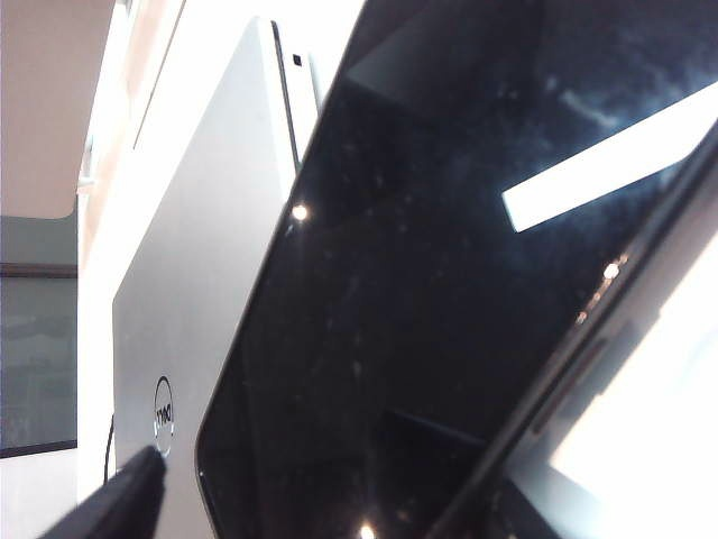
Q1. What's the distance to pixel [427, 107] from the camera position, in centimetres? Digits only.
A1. 9.5

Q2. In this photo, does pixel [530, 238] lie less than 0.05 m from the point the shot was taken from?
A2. no

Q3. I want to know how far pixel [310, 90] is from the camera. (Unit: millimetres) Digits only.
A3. 166

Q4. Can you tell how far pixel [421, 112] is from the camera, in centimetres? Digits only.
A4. 9.6

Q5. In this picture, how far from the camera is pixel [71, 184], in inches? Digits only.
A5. 29.4

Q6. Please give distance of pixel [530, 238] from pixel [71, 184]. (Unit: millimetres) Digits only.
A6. 815

